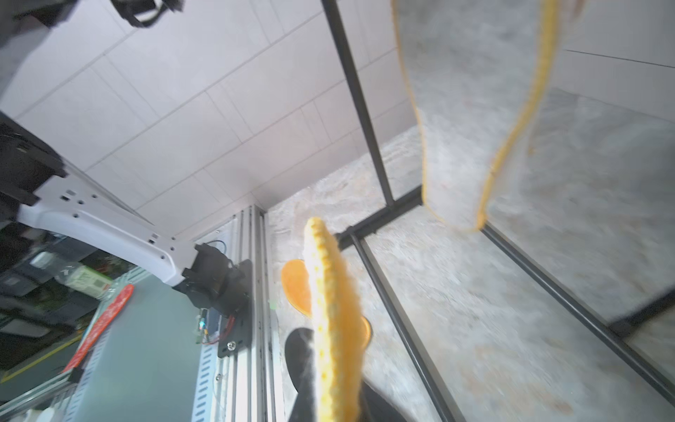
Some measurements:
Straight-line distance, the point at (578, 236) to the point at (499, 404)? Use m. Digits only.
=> 0.243
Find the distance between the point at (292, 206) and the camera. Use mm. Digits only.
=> 669
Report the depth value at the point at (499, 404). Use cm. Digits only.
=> 26.5
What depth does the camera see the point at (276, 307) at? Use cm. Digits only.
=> 48.1
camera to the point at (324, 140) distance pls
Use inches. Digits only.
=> 26.7
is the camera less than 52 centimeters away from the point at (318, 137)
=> no
